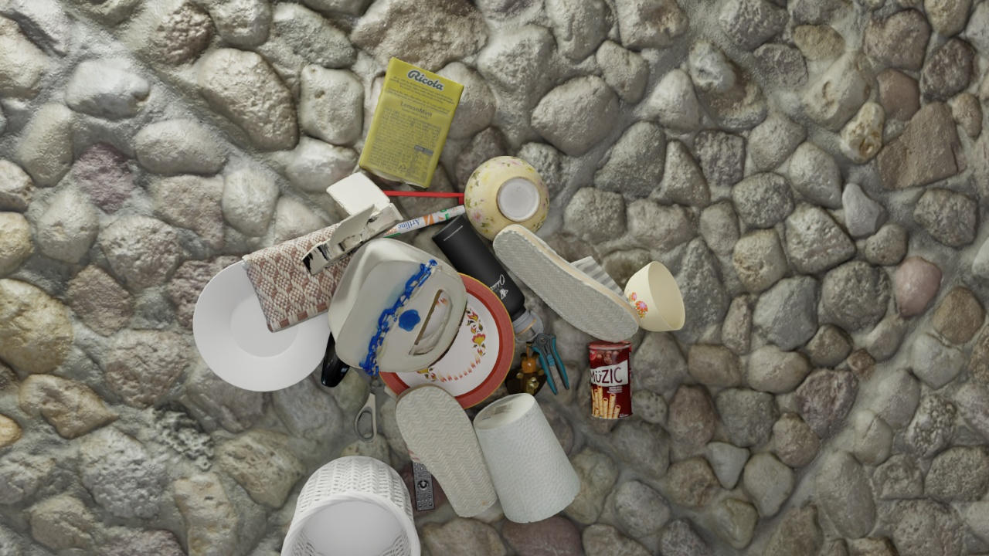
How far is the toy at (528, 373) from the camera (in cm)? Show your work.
Edge pixels: (537, 352), (510, 394)
Physical size: about 8.1 cm
Size in pixels = sqrt((537 - 510)^2 + (394 - 352)^2) = 50 px
Focal length: about 710 px
Distance = focal length * physical size / size in pixels = 710 * 8.1 / 50 = 115.0 cm
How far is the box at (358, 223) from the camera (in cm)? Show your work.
Edge pixels: (303, 263), (394, 204)
Physical size: about 15.4 cm
Size in pixels = sqrt((394 - 303)^2 + (263 - 204)^2) = 108 px
Distance = focal length * physical size / size in pixels = 710 * 15.4 / 108 = 101.2 cm
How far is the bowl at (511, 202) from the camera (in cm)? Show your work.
Edge pixels: (464, 197), (549, 197)
Physical size: about 13.7 cm
Size in pixels = 549 - 464 = 85 px
Distance = focal length * physical size / size in pixels = 710 * 13.7 / 85 = 114.4 cm
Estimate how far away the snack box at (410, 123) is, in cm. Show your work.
Edge pixels: (427, 70), (388, 180)
Physical size: about 18.3 cm
Size in pixels = sqrt((427 - 388)^2 + (180 - 70)^2) = 117 px
Distance = focal length * physical size / size in pixels = 710 * 18.3 / 117 = 111.1 cm
